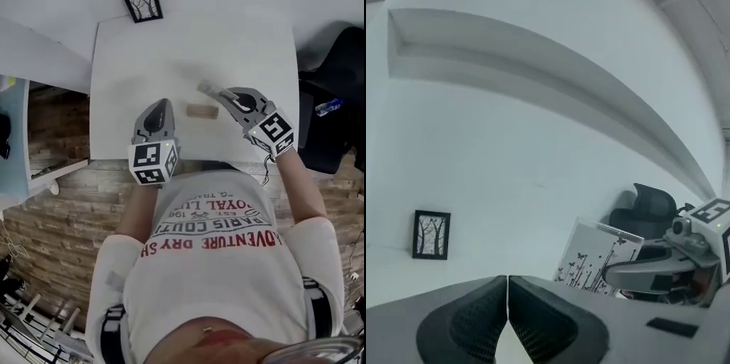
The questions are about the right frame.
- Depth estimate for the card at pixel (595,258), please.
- 17.4 centimeters.
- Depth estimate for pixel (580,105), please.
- 65.9 centimeters.
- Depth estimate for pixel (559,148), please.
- 61.1 centimeters.
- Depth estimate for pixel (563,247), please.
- 65.3 centimeters.
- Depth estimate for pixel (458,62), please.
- 40.8 centimeters.
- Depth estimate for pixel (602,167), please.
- 73.6 centimeters.
